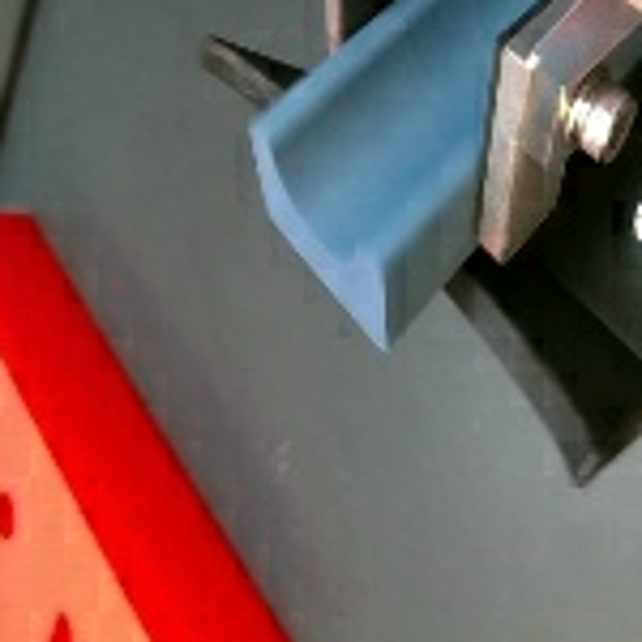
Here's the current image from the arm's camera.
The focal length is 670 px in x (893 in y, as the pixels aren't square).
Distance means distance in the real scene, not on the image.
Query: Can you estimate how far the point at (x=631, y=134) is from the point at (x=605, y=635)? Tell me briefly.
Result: Estimated: 0.105 m.
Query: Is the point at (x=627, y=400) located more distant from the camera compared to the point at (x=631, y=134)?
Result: nope
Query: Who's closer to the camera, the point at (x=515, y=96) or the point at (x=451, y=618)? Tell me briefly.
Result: The point at (x=515, y=96) is closest.
